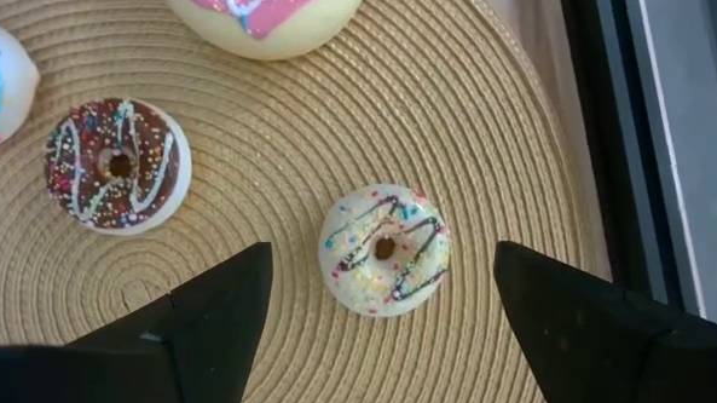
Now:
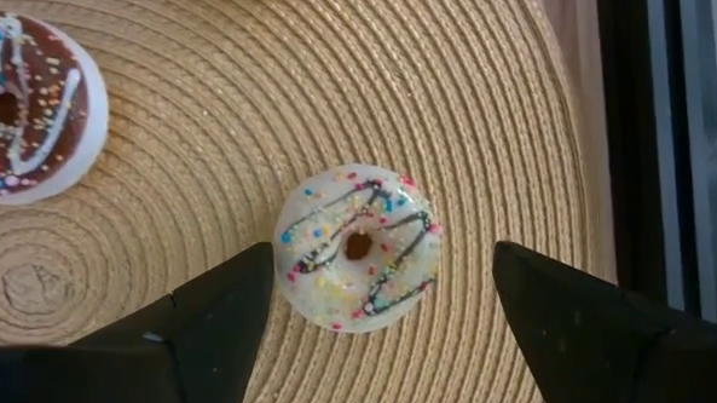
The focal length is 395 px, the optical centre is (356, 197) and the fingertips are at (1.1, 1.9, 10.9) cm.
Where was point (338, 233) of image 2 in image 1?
[368, 238]
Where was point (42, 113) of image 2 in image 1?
[151, 167]
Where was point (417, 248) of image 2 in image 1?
[430, 246]
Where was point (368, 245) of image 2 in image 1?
[392, 246]
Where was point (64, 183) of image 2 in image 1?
[164, 216]
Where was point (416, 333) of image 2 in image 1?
[438, 317]
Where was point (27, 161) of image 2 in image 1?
[142, 202]
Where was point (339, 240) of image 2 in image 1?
[369, 244]
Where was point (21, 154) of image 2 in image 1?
[138, 197]
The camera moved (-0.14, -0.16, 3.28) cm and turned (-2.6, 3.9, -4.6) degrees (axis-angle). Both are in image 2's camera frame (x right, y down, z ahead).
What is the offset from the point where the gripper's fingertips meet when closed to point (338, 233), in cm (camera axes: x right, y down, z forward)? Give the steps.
In image 1: (368, 238)
Lens distortion: small
Corrected for the turn = (368, 238) rotated by (2.6, -3.9, 4.6) degrees = (339, 220)
Parallax in y = 220 − 233 = -13 px
Pixels from centre = 220 − 197 = 23 px
Depth = (focal length × move down − pixels from centre × move ahead) / parallax = (395 × (-0.16) − 23 × 3.28) / (-13) = (-63.2 − 75.44) / (-13) = -138.64 / (-13) = 10.7 cm
Right of the camera = (x − centre x) × depth / focal length = (338 − 356) × 10.7 / 395 = -0.5 cm
Down from the camera = (y − centre y) × depth / focal length = (233 − 197) × 10.7 / 395 = 1.0 cm
Offset = (right, down, depth) − fingertips = (-0.5, 1.0, 10.7) − (1.1, 1.9, 10.9) = (-1.6, -0.9, -0.2) cm
Between the fingers? yes
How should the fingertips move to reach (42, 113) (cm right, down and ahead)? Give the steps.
In image 1: (151, 167)
Lens distortion: small
Corrected for the turn = (151, 167) rotated by (2.6, -3.9, 4.6) degrees = (118, 129)
Parallax in x = 118 − 42 = 76 px
Pixels from centre = 118 − 356 = -238 px
Depth = (focal length × move right − pixels from centre × move ahead) / parallax = (395 × (-0.14) − (-238) × 3.28) / 76 = (-55.3 − (-780.64)) / 76 = 725.34 / 76 = 9.5 cm
Right of the camera = (x − centre x) × depth / focal length = (42 − 356) × 9.5 / 395 = -7.6 cm
Down from the camera = (y − centre y) × depth / focal length = (113 − 197) × 9.5 / 395 = -2.0 cm
Offset = (right, down, depth) − fingertips = (-7.6, -2.0, 9.5) − (1.1, 1.9, 10.9) = (-8.7, -3.9, -1.4) cm
Between the fingers? no
